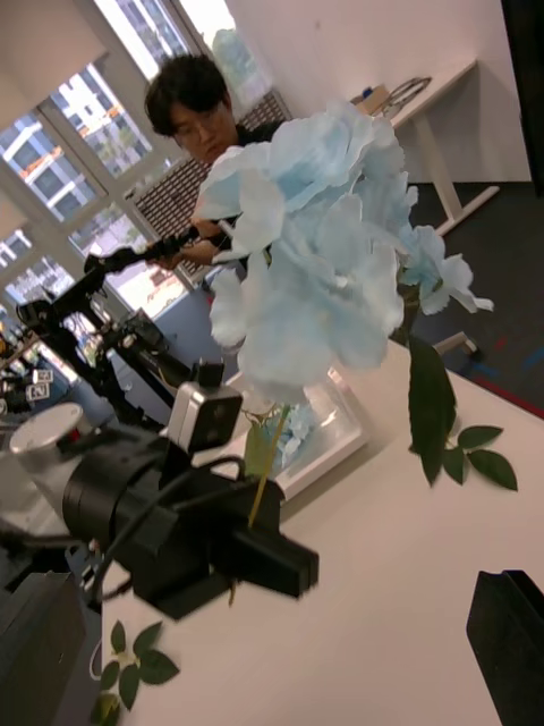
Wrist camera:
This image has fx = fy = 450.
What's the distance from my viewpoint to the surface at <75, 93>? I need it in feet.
About 12.4 ft
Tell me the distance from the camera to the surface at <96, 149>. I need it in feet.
About 13.1 ft
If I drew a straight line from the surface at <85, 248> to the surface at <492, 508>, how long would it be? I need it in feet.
About 14.5 ft
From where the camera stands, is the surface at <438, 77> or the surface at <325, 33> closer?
The surface at <438, 77>
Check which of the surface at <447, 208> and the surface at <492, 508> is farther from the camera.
The surface at <447, 208>
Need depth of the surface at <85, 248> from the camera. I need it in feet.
About 14.0 ft
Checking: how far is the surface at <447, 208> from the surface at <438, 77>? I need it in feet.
About 2.2 ft
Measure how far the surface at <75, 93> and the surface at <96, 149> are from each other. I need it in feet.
About 1.5 ft
